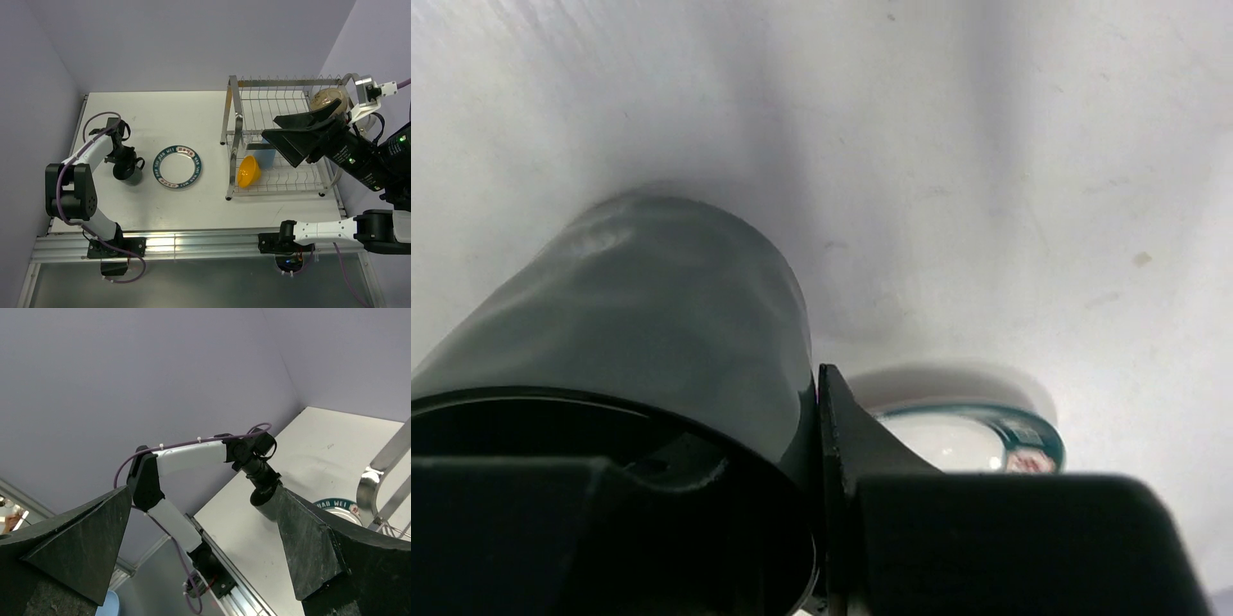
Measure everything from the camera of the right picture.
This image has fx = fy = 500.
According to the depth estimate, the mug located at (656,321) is 8.7 cm from the camera.
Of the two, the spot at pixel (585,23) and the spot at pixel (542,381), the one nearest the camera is the spot at pixel (542,381).
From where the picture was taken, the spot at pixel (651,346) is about 8.2 cm away.
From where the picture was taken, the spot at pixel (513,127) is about 13.3 cm away.
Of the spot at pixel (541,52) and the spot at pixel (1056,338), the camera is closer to the spot at pixel (541,52).
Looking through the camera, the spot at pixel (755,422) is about 8.6 cm away.
